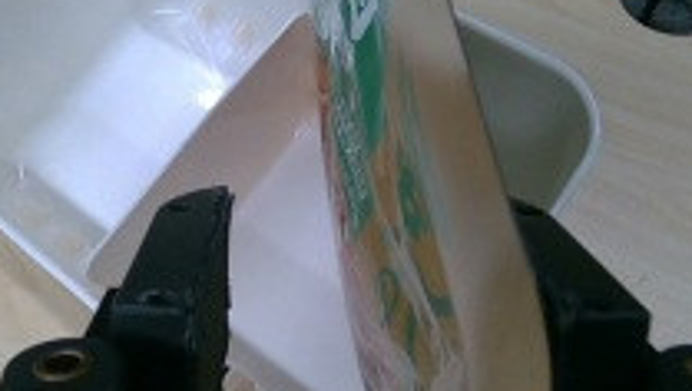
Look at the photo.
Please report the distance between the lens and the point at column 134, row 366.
It's 0.073 metres away.
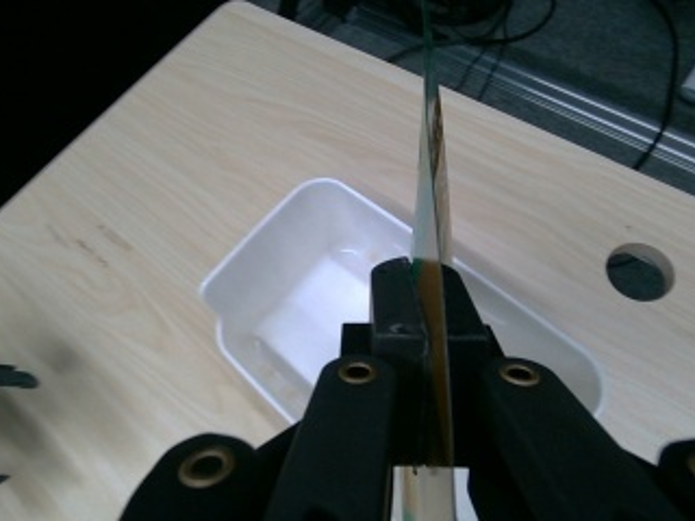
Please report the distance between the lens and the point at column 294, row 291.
It's 0.395 metres away.
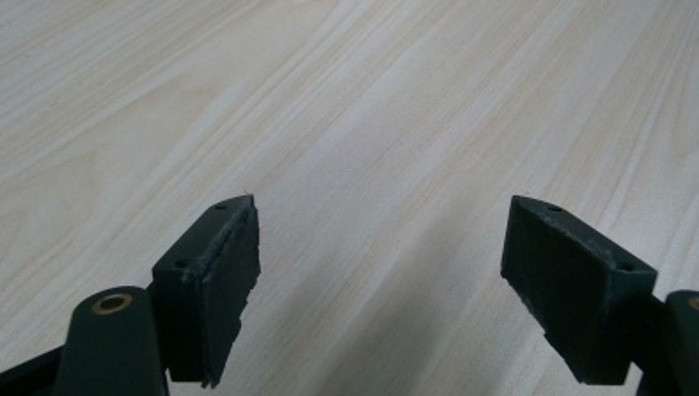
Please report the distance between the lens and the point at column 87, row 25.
It's 0.178 metres away.
